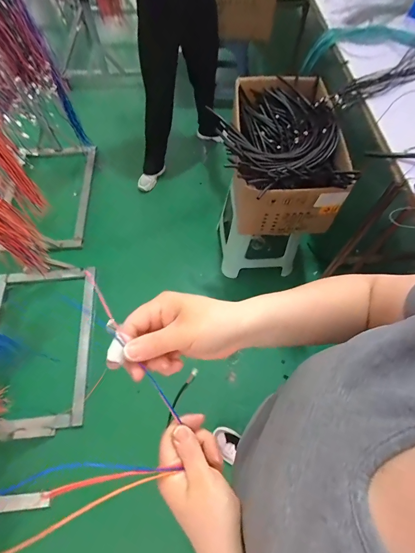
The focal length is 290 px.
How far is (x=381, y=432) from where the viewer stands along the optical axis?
20.1 centimetres

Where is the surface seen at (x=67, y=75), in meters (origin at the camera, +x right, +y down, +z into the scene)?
(-0.885, -1.272, 1.859)

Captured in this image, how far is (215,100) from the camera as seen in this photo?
1.63m

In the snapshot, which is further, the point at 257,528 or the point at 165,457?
the point at 165,457

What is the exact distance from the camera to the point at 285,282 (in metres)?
1.53

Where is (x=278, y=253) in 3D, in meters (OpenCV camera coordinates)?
(0.397, -0.130, 1.656)

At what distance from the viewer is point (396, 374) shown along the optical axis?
0.21 metres

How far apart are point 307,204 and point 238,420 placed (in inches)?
35.06

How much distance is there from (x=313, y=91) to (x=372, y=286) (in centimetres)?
96.6

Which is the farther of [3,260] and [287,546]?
[3,260]

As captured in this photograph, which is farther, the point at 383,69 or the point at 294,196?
the point at 383,69

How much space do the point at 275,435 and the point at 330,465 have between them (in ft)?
0.22

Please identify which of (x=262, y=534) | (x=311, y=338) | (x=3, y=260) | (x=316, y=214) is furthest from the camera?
(x=3, y=260)

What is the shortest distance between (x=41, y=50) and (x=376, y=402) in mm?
1571

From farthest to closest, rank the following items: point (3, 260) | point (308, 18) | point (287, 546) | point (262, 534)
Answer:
1. point (3, 260)
2. point (308, 18)
3. point (262, 534)
4. point (287, 546)

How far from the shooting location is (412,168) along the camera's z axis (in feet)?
2.59

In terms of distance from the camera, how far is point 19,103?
3.688 feet

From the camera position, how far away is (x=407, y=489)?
0.17 metres

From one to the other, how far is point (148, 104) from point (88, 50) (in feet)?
2.29

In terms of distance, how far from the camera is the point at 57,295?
1.53 m

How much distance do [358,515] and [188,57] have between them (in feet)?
5.15

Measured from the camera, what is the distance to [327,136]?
37.05 inches

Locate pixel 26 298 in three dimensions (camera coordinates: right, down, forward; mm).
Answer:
(-903, 110, 1468)
